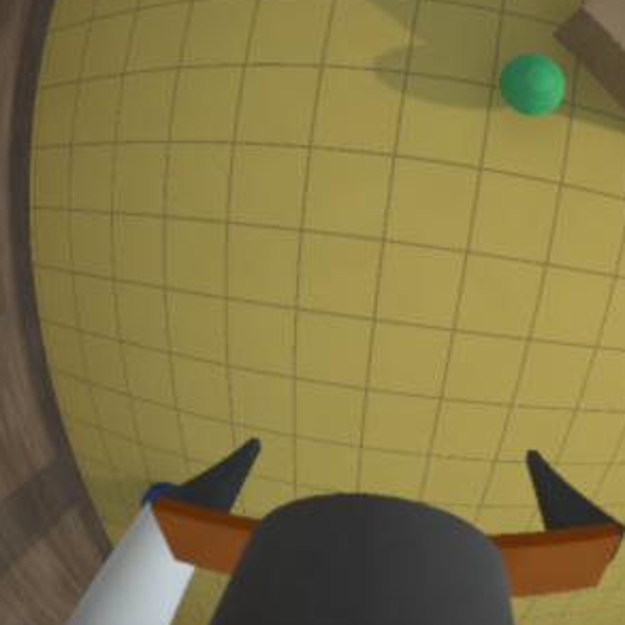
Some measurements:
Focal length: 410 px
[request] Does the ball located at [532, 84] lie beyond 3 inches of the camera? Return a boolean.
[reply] True
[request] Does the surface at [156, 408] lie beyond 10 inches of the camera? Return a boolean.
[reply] True
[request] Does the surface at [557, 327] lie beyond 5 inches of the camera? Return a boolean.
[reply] True
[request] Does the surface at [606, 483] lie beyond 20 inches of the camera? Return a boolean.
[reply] False
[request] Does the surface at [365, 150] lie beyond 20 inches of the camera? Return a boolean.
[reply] False
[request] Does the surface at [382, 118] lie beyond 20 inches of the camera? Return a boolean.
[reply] False
